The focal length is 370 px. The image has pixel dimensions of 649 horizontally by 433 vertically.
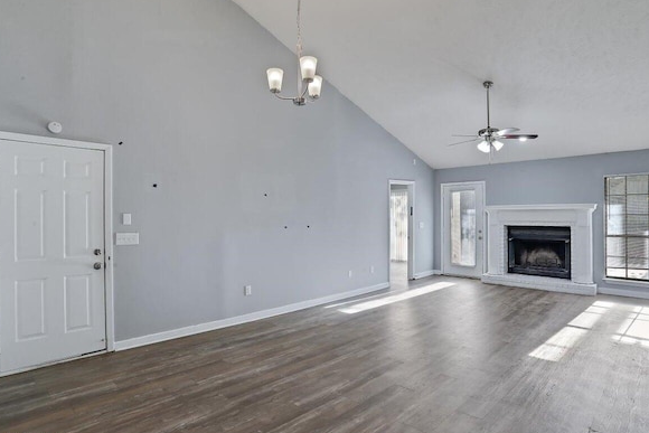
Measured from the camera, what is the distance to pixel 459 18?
4.32 metres

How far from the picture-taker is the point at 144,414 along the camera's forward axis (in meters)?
2.69

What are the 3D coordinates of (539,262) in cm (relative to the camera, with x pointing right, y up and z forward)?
(446, -95, 745)

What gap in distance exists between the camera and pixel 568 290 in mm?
6642

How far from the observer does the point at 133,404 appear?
2840mm

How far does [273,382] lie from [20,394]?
207 cm

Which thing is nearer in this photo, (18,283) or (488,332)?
(18,283)

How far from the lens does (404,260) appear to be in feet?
36.8

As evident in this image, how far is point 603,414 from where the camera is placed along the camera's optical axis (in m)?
2.57

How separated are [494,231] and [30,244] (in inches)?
306

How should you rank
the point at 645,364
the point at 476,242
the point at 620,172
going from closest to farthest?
the point at 645,364, the point at 620,172, the point at 476,242

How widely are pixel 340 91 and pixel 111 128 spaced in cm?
374

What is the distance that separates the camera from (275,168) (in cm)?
543

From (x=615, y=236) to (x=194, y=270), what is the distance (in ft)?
23.4

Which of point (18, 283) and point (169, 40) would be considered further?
point (169, 40)

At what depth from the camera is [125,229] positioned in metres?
4.09

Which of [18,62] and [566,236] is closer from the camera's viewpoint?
[18,62]

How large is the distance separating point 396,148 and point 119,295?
5.70 m

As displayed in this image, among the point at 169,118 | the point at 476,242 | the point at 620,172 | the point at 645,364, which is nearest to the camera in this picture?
the point at 645,364

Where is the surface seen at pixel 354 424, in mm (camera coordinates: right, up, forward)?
(207, -1447, 2506)

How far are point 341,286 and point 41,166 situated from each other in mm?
4490

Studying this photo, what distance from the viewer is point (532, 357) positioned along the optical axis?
366cm

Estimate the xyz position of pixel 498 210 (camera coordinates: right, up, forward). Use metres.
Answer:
(3.74, 0.11, 7.76)
